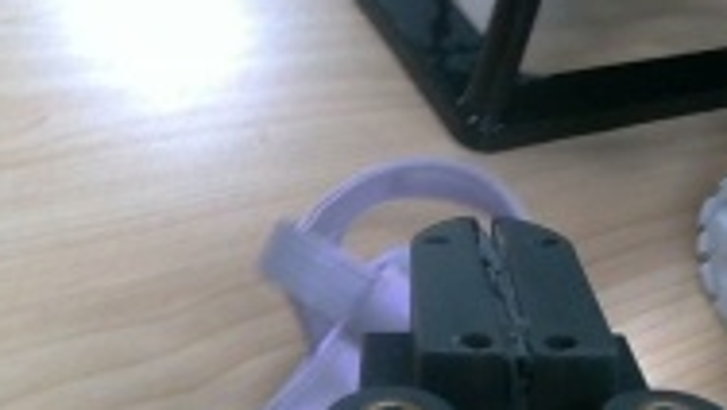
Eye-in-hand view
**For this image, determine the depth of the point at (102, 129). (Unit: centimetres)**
31.4

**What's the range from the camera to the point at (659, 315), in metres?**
0.289

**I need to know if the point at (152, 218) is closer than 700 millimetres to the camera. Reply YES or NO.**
YES

